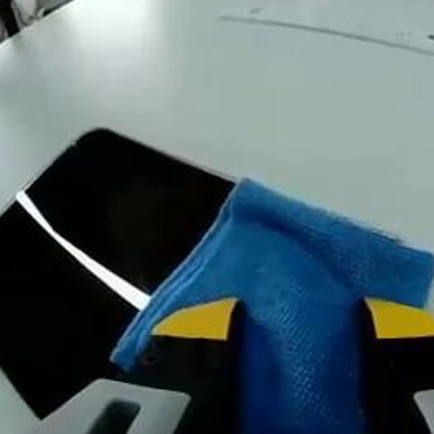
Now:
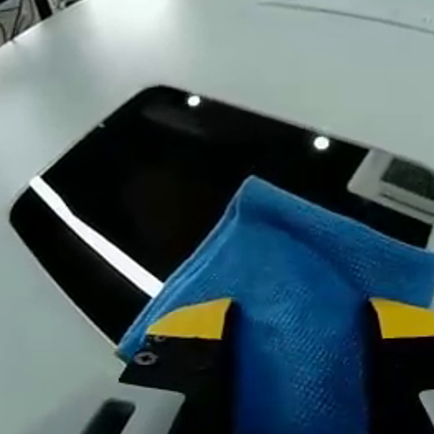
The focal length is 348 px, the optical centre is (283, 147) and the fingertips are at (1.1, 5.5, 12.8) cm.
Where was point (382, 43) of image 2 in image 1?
[355, 64]
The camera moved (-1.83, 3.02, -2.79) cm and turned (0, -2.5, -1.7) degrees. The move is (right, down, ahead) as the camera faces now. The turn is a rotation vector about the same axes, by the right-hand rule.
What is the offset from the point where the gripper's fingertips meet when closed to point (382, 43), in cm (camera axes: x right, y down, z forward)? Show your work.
In image 1: (355, 64)
Lens distortion: too large to triangulate
Depth ≈ 31.2 cm
Right of the camera ≈ 9.4 cm
Down from the camera ≈ -9.9 cm
Offset = (right, down, depth) − fingertips = (9.4, -9.9, 31.2) − (1.1, 5.5, 12.8) = (8.3, -15.4, 18.4) cm
If I closed now, would that point be between the fingertips? no
